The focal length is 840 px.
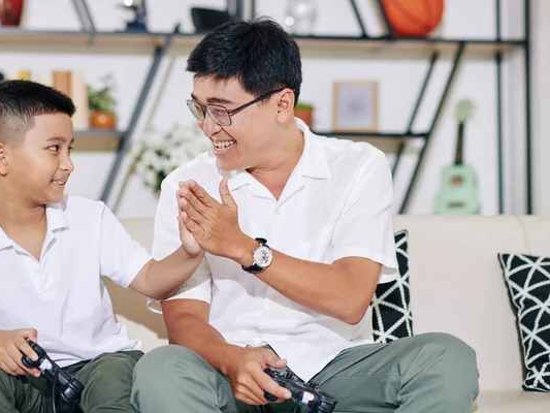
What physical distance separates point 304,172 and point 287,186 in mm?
56

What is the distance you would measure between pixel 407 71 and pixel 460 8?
463 millimetres

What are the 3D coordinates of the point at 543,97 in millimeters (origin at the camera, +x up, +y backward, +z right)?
(547, -4243, 1349)

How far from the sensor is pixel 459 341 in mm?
1722

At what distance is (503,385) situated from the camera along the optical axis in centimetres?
227

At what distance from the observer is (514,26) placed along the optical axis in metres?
4.53

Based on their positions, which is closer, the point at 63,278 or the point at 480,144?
the point at 63,278

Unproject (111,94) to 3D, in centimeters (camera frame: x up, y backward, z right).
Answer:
(58, -434, -84)

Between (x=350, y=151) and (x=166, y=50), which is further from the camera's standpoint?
(x=166, y=50)

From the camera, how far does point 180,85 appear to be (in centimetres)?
443

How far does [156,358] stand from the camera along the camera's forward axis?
5.44ft

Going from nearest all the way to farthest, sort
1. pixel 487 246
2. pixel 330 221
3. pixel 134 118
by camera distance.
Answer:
pixel 330 221 < pixel 487 246 < pixel 134 118

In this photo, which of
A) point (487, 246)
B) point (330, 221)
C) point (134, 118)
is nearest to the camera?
point (330, 221)

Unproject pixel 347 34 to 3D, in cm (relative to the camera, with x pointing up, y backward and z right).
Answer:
(93, -453, 39)

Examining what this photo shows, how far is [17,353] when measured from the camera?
5.67 ft

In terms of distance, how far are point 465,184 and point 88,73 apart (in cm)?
204

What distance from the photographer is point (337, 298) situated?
5.89 ft

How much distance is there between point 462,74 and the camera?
15.2 feet

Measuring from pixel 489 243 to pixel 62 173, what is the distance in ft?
3.90

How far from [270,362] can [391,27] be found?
2978mm

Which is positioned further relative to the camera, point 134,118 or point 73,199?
point 134,118

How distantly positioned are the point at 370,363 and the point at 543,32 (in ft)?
9.71

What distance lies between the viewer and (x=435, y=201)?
4.39m
